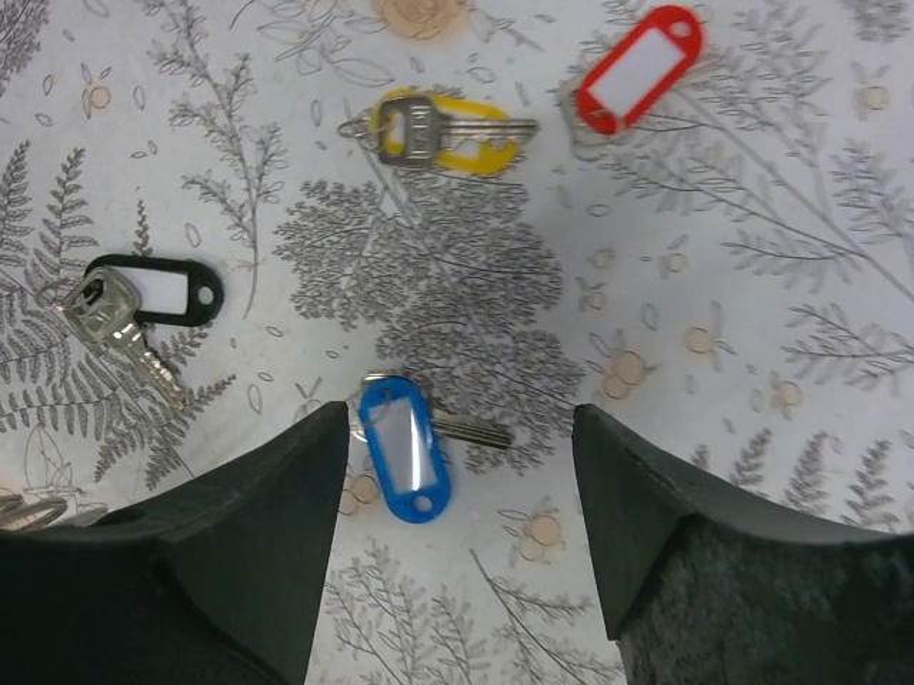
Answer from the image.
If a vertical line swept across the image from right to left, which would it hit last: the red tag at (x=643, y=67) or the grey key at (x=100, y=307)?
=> the grey key
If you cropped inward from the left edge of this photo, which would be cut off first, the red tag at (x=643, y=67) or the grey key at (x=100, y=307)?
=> the grey key
